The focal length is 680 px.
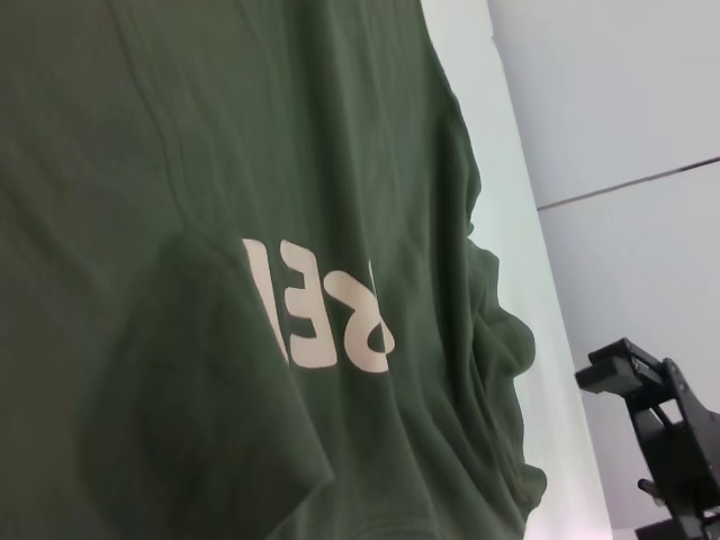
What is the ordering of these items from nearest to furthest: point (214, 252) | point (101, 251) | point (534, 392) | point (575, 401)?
point (101, 251) → point (214, 252) → point (534, 392) → point (575, 401)

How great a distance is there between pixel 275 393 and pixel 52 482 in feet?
0.299

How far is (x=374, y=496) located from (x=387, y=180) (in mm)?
182

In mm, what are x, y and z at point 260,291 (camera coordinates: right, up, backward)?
(-35, -7, -260)

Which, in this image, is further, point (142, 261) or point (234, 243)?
point (234, 243)

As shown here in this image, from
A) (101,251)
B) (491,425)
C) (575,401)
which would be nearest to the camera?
(101,251)

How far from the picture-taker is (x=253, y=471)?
21.8 centimetres

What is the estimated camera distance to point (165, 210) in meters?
0.221

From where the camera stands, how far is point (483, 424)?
0.419 m

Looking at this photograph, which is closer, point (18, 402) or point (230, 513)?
point (18, 402)

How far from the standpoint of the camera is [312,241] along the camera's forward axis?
1.014ft

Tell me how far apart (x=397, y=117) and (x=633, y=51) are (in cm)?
48.4

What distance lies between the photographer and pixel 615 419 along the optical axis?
79.2cm

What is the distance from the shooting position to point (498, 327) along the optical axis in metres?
0.486

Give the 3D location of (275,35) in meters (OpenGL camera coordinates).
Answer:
(-0.036, 0.111, -0.321)

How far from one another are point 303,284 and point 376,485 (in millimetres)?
93

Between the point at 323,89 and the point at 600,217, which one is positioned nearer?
the point at 323,89

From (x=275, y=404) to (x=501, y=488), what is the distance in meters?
0.220

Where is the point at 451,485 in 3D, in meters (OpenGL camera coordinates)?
(0.052, -0.111, -0.363)

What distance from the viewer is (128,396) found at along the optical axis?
0.613ft

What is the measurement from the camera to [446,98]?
1.693 feet

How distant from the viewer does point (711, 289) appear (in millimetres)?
752

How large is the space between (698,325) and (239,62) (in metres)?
0.651
